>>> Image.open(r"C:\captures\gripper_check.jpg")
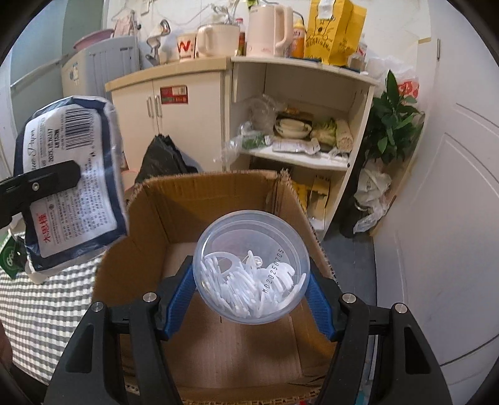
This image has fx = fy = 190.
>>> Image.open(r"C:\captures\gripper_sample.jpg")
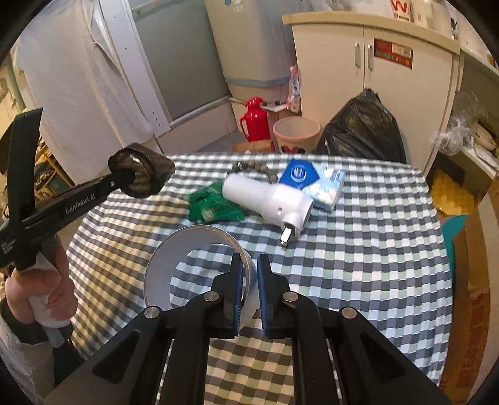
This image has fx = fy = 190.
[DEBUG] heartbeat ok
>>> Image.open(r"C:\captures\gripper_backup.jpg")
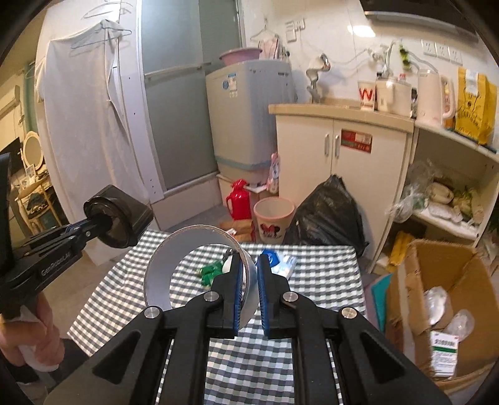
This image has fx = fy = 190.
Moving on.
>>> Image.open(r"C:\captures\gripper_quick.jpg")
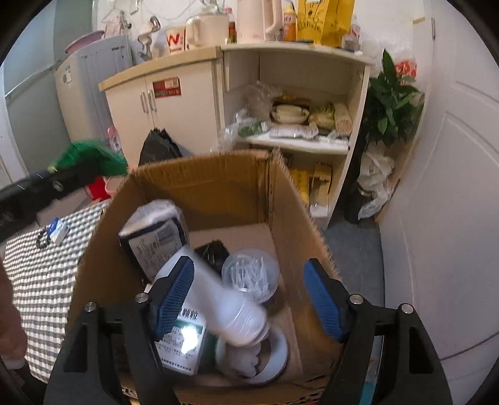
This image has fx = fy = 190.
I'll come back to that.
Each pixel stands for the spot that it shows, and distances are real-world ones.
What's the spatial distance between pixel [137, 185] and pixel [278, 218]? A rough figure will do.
Straight line: 22 centimetres.
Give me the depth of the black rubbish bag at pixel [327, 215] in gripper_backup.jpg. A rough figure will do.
It's about 80 centimetres away.
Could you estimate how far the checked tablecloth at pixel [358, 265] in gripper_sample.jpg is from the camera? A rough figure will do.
Its depth is about 16 centimetres.
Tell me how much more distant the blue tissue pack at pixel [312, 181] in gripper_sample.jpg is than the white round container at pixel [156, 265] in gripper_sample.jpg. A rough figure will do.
About 8 centimetres further away.
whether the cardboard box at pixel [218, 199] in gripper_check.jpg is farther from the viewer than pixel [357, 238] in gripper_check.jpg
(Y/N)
N
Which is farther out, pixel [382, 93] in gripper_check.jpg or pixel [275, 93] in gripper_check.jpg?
The farther one is pixel [275, 93] in gripper_check.jpg.
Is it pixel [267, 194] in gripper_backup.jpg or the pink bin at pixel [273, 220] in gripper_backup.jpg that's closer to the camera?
The pink bin at pixel [273, 220] in gripper_backup.jpg is closer.
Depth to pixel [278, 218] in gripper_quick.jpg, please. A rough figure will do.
Estimated at 28 centimetres.
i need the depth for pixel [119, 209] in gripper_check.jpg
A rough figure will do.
Roughly 11 centimetres from the viewpoint.
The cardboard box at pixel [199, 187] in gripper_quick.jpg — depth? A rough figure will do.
Approximately 28 centimetres.
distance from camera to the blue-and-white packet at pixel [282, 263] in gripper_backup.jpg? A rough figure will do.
I'd say 37 centimetres.
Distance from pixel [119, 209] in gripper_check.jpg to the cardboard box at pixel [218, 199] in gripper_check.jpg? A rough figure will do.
approx 20 centimetres
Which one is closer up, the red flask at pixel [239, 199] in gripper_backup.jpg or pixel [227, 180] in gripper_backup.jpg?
That's the red flask at pixel [239, 199] in gripper_backup.jpg.
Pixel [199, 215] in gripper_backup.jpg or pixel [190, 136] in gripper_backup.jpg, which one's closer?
That's pixel [190, 136] in gripper_backup.jpg.
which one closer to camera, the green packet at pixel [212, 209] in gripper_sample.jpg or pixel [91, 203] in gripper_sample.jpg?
Should be pixel [91, 203] in gripper_sample.jpg.
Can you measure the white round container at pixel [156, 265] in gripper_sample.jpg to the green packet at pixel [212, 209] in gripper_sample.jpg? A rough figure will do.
Close to 10 centimetres.
